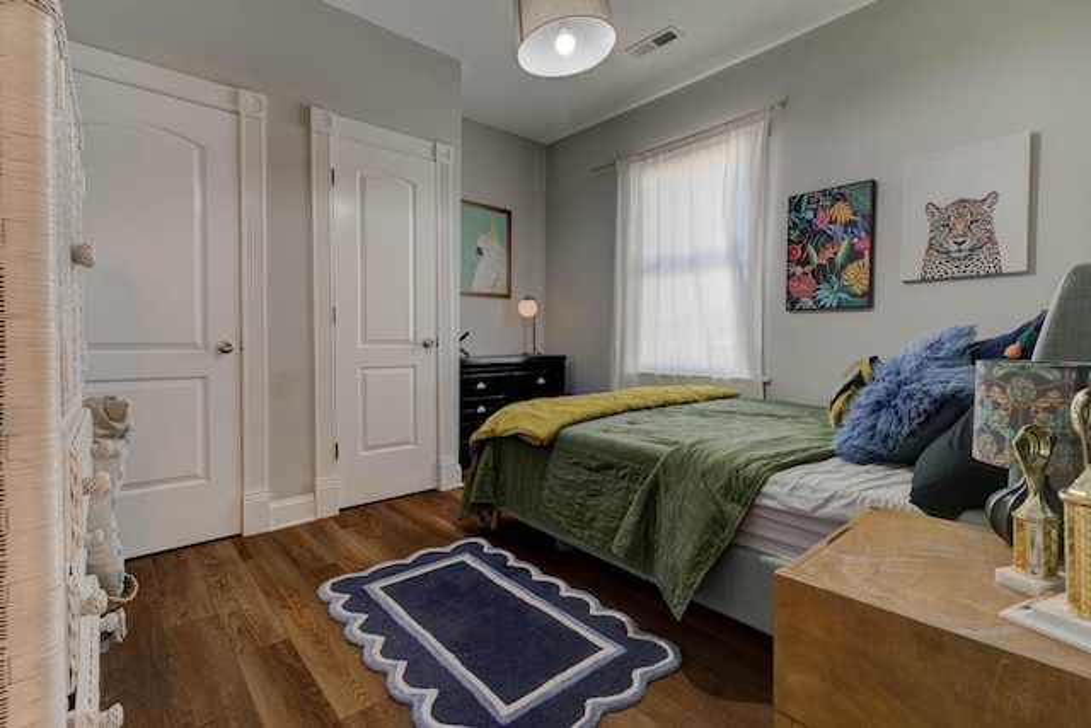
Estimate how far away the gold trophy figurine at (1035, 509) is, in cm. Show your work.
Edge pixels: (1037, 425), (1037, 579)
Real span: about 23.9 cm
Span in pixels = 579 - 425 = 154 px
Focal length: about 520 px
Distance from the camera = focal length * real span / span in pixels = 520 * 23.9 / 154 = 80.7 cm
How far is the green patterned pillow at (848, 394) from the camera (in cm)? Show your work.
Edge pixels: (878, 356), (831, 424)
Real span: about 30.9 cm
Span in pixels = sqrt((878 - 831)^2 + (424 - 356)^2) = 83 px
Distance from the camera = focal length * real span / span in pixels = 520 * 30.9 / 83 = 193.6 cm
